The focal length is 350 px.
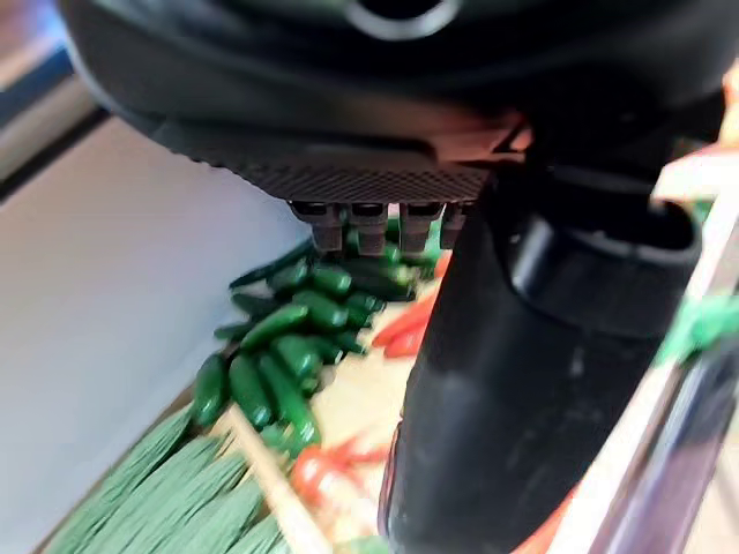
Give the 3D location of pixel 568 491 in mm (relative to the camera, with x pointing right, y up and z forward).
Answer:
(32, -35, 61)

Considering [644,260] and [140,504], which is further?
[140,504]

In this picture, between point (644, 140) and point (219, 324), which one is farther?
point (219, 324)

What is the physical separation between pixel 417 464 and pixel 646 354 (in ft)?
0.147

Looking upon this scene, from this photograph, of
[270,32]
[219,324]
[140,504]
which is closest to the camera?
[270,32]

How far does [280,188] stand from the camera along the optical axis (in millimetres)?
86

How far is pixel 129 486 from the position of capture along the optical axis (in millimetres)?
486

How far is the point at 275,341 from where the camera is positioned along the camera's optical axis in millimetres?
533

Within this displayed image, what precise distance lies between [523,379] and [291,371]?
1.538 feet

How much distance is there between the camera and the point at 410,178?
0.072 meters

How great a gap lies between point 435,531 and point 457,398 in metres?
0.037

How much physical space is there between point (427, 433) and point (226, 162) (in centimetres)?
6.2

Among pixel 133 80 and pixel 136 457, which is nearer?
pixel 133 80

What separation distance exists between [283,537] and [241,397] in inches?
8.09

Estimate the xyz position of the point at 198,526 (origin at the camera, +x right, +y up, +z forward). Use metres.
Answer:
(-0.208, -0.260, 0.384)

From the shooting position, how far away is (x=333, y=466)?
13.19 inches

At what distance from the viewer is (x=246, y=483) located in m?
0.391

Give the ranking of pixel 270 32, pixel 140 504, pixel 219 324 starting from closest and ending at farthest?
pixel 270 32 < pixel 140 504 < pixel 219 324

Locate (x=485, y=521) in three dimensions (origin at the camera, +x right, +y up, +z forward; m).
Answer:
(0.019, -0.045, 0.068)

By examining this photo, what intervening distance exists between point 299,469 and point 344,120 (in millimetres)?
377

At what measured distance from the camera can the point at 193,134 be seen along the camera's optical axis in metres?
0.053

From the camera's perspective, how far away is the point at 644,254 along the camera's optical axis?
0.043 meters

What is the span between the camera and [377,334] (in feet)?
1.659
